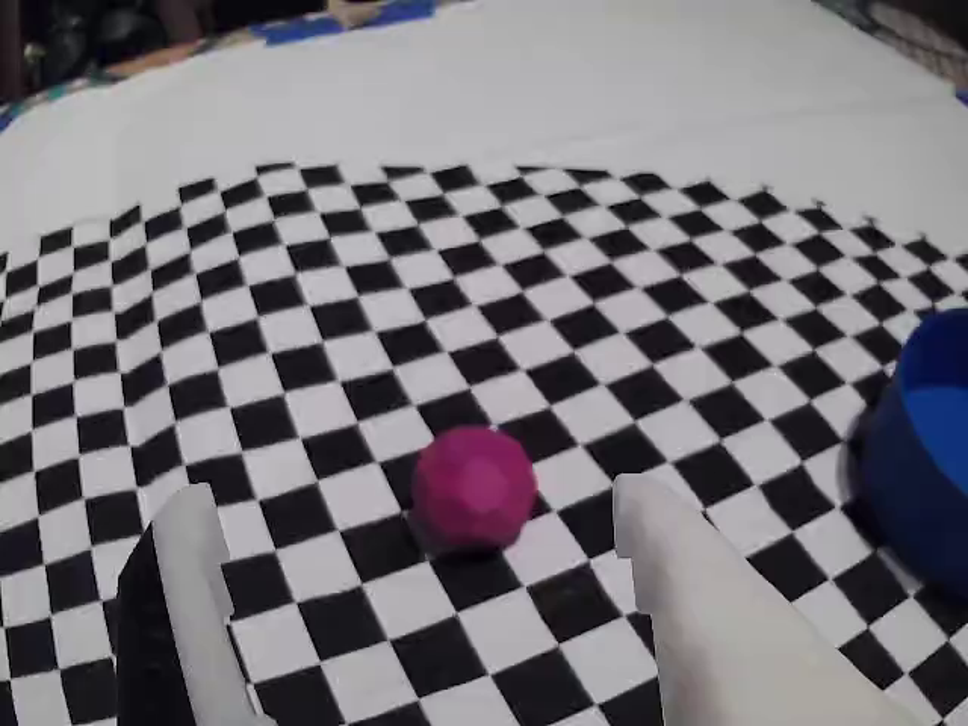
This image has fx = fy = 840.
how wide would u say the pink ball is
Measure in mm. Answer: 33
